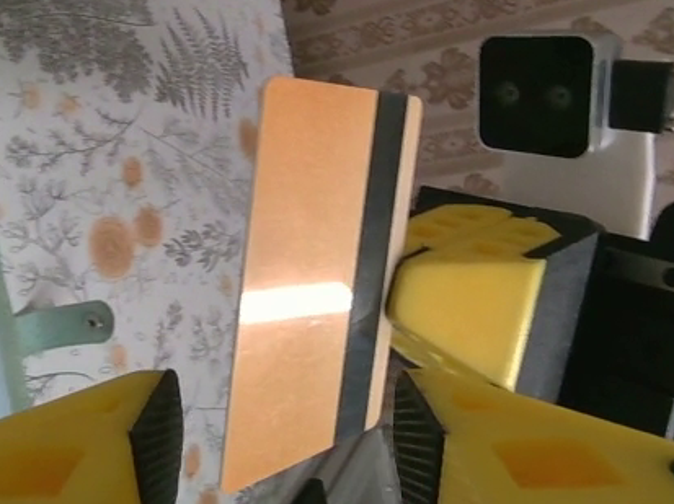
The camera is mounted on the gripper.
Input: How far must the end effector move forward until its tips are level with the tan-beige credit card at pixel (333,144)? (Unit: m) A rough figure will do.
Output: 0.05 metres.
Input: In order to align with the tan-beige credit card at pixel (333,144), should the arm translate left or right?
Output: Right.
